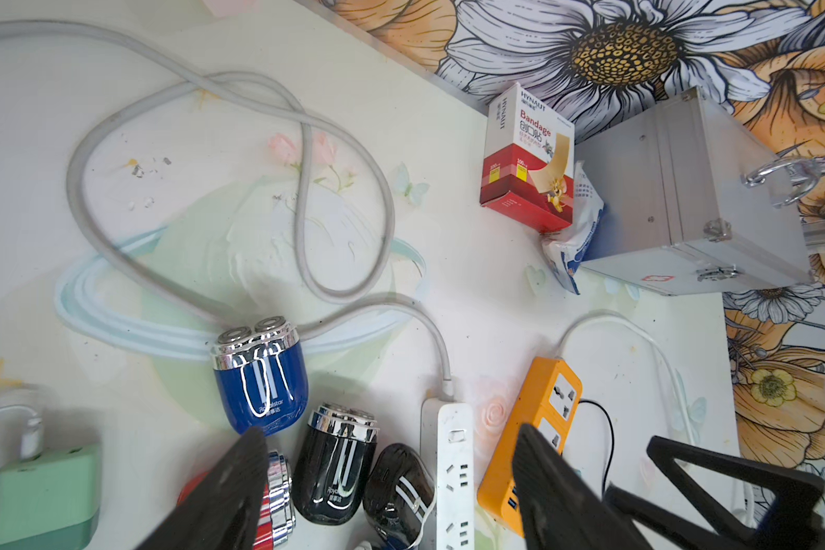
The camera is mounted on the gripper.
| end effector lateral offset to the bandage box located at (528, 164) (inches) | right by 6 |
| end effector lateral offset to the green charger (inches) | left by 7 |
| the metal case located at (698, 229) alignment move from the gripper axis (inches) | right by 12; down by 2 |
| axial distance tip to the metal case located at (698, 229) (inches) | 10 |
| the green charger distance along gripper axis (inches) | 2 |
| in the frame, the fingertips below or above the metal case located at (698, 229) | below |
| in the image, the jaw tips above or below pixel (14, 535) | above |
